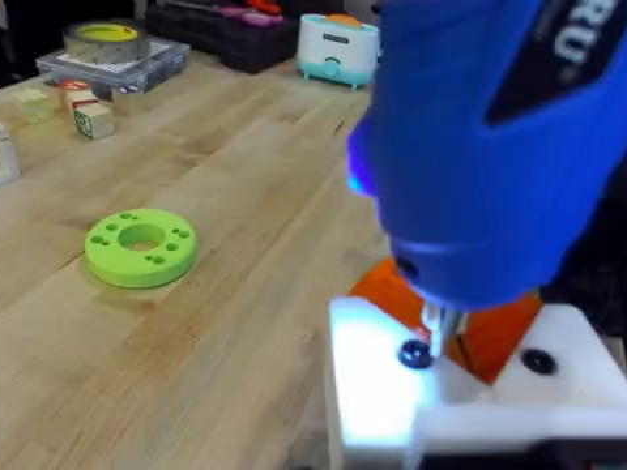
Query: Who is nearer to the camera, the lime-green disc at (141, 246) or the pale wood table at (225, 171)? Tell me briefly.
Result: The lime-green disc is in front.
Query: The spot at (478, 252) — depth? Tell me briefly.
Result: 8.8 centimeters.
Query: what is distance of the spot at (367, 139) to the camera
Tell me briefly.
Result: Maybe 9.1 centimeters.
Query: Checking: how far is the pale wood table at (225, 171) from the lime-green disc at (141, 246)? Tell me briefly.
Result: About 15.8 centimeters.
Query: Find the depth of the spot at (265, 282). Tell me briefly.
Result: The spot at (265, 282) sits about 40.4 centimeters away.
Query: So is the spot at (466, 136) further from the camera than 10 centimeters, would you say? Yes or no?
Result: No
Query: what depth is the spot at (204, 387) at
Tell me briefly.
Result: 31.6 centimeters from the camera.
